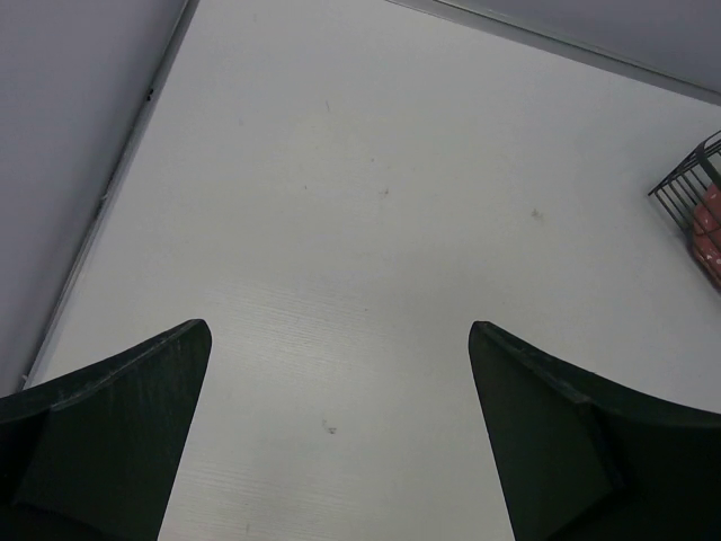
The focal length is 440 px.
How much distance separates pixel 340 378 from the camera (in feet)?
1.507

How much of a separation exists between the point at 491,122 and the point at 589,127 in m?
0.140

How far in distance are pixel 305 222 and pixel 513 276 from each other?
0.815 feet

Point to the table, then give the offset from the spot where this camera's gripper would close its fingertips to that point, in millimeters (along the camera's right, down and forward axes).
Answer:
[372, 169], offset (25, -145, 374)

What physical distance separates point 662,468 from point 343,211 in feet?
1.521

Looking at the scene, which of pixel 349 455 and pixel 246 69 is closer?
pixel 349 455

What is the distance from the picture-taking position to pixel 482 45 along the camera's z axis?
59.3 centimetres

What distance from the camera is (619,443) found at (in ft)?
0.217

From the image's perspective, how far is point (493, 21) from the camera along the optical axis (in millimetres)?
613

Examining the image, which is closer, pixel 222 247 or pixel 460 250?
pixel 222 247

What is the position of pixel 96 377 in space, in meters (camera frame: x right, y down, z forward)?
(-0.056, 0.021, 0.093)

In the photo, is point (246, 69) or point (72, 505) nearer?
point (72, 505)

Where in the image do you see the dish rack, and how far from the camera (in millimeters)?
[685,189], 578 millimeters

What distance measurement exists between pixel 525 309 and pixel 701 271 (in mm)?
252

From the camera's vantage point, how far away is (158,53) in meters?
0.531

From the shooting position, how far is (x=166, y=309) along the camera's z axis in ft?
1.485

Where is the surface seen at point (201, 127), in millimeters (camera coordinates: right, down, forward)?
(-179, -173, 507)

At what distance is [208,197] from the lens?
1.602 feet

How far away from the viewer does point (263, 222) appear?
49.0cm
